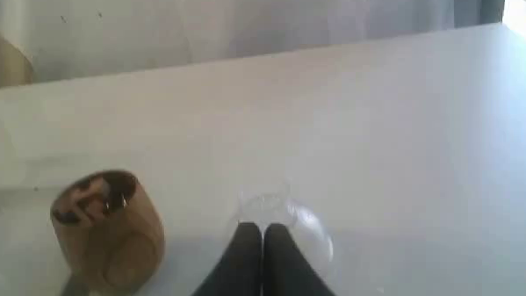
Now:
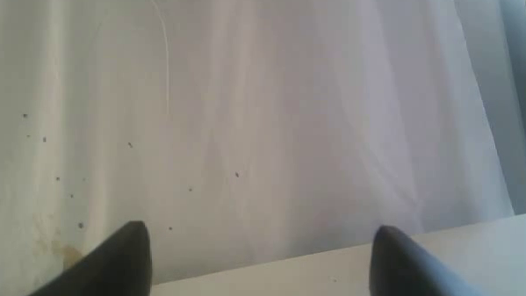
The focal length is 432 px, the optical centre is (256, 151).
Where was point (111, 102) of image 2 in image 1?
out of view
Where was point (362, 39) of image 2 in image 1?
out of view
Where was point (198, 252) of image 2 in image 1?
[132, 46]
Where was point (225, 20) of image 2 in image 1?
out of view
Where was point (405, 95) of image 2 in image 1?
out of view
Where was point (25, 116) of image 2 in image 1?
out of view
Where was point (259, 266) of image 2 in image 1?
[198, 64]
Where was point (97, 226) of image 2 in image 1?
[12, 6]
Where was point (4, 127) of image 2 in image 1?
out of view
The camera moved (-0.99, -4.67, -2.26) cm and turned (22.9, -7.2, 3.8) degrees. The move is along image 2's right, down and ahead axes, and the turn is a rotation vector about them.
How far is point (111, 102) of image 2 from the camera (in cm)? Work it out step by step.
Same point in image 1: out of view, so can't triangulate
Depth ≈ 80.8 cm
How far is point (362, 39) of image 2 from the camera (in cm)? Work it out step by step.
Same point in image 1: out of view, so can't triangulate
Depth ≈ 76.5 cm
